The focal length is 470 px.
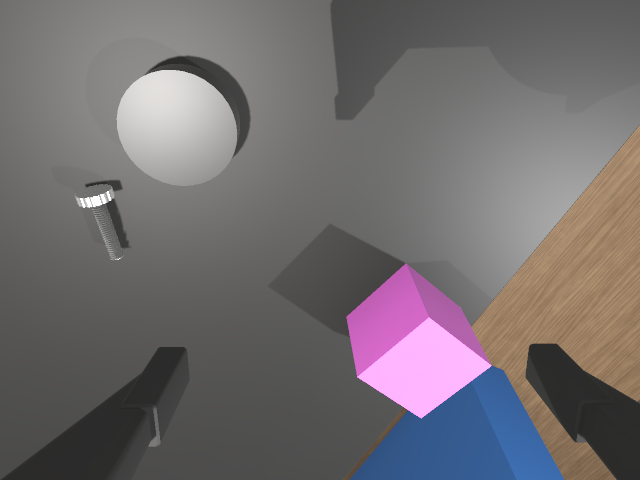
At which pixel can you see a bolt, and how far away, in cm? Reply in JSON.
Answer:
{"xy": [102, 214], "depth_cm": 26.2}

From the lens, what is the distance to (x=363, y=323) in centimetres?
30.2

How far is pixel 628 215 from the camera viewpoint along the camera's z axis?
125.0cm

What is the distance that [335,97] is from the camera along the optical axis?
0.252m

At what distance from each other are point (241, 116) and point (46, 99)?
0.324 ft

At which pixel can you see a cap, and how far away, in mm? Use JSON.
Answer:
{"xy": [179, 124], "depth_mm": 235}

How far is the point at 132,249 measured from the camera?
28.8 centimetres

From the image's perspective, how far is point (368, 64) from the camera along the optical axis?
0.245 meters

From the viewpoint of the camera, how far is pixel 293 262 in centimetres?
29.9

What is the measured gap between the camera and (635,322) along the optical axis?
4.703 ft

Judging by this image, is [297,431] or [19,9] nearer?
[19,9]

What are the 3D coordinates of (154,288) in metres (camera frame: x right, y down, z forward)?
(-0.105, 0.031, 0.302)

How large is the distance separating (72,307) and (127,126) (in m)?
0.138

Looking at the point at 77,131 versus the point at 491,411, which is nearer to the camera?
the point at 77,131

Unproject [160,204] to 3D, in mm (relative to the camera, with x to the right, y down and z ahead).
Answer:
(-92, -21, 275)

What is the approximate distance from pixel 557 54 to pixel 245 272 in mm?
214

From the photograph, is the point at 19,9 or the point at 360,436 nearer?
the point at 19,9

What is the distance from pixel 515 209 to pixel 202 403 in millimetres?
258

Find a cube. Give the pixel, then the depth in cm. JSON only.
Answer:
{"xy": [414, 343], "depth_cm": 26.5}

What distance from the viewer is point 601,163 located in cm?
28.0
